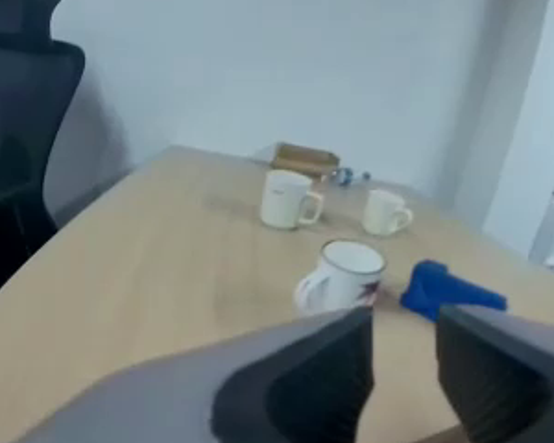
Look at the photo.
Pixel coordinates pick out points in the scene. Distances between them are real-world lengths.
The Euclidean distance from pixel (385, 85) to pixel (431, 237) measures 685 millimetres.
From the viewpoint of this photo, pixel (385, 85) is 969 millimetres away.
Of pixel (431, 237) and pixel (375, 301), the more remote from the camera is pixel (431, 237).
